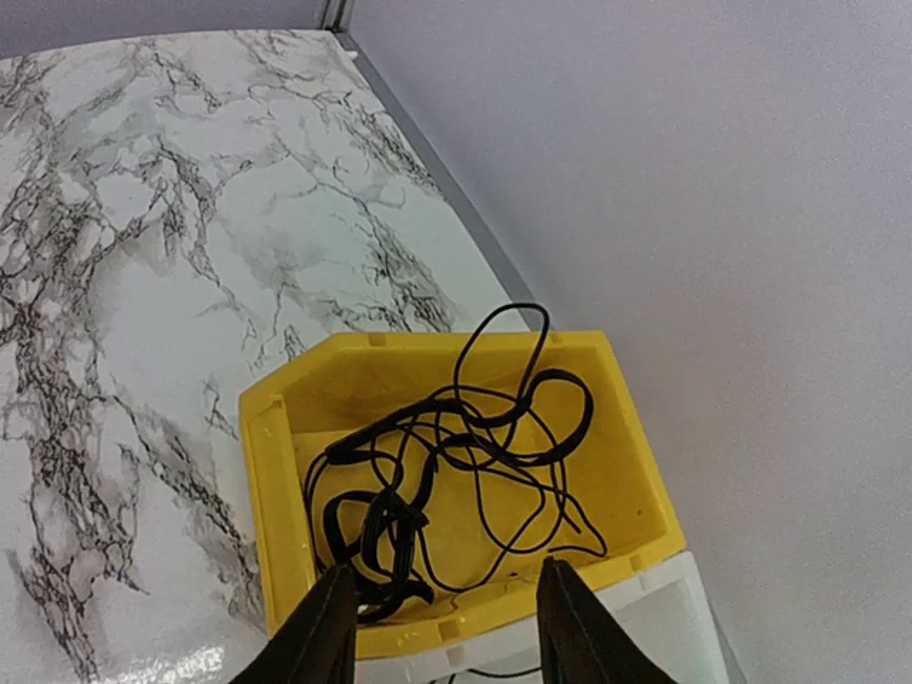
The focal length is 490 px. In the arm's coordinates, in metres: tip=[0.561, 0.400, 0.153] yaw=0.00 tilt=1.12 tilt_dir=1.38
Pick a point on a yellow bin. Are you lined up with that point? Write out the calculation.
Yellow bin: at (356, 376)
Going straight down, the gripper lands at: (336, 618)
Offset right in the image ≈ -0.009 m (as if seen from straight overhead; perspective puts the point's pixel right of the landing spot)
Offset up in the image ≈ 0.095 m
Image right, in the arm's axes = (cos(yaw), sin(yaw)) = (cos(0.00), sin(0.00)) = (1.000, 0.000)
Image up, in the arm's axes = (-sin(yaw), cos(yaw)) = (0.000, 1.000)
Move = offset right · image right + offset up · image up = -0.009 · (1.000, 0.000) + 0.095 · (0.000, 1.000) = (-0.009, 0.095) m
Goal = tip + move = (0.561, 0.400) + (-0.009, 0.095) = (0.552, 0.495) m
Length of the move = √((-0.009)² + 0.095²) = 0.095 m
Lined up (within 0.02 m)? 0.095 ≥ 0.02, so no
